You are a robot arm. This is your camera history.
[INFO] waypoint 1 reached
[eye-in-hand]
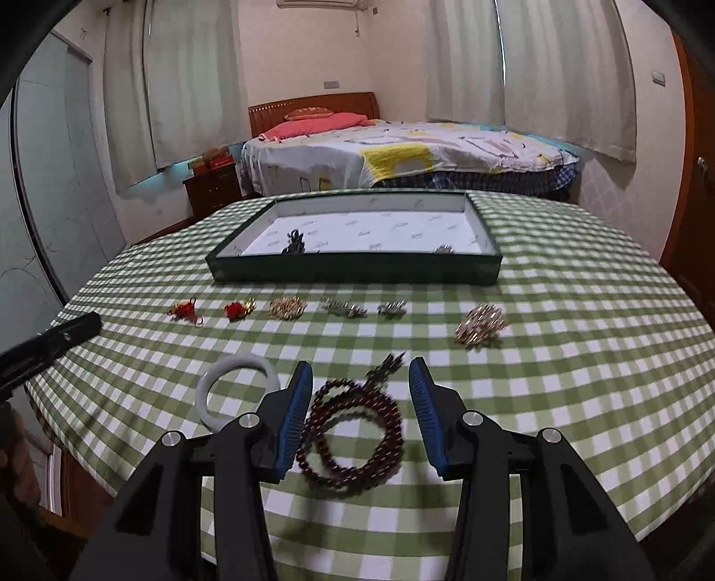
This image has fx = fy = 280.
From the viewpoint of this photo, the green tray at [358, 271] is 267mm away.
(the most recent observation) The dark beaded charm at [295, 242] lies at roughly 344mm from the camera.
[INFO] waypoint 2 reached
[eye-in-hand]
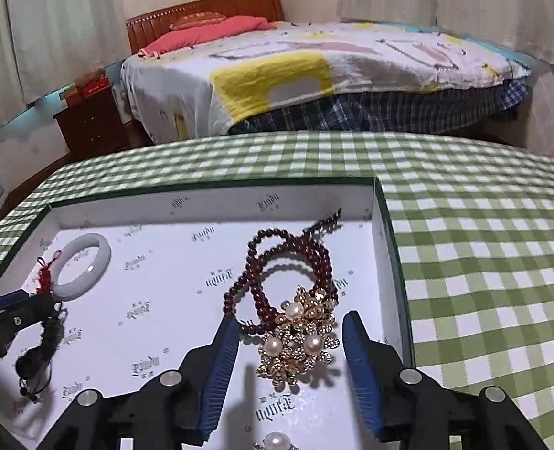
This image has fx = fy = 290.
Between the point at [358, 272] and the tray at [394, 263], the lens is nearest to the tray at [394, 263].
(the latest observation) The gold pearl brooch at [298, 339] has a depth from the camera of 127mm.
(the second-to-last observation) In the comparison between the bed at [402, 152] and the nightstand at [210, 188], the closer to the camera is the bed.
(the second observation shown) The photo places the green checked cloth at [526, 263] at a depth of 155mm.
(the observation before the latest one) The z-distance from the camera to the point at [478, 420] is 74mm.
